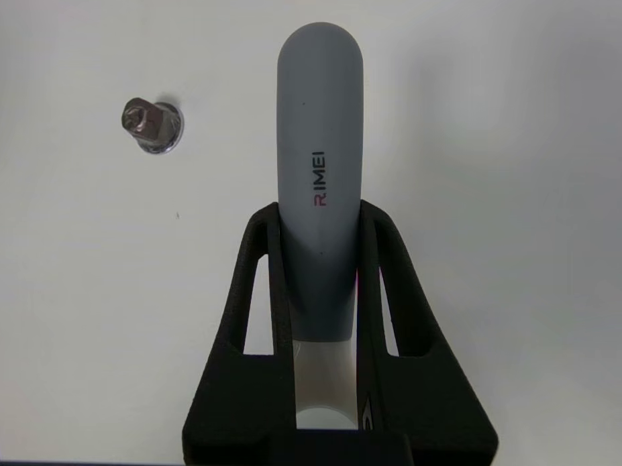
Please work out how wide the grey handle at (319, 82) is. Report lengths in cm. 2.5
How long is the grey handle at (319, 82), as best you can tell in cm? 9.7
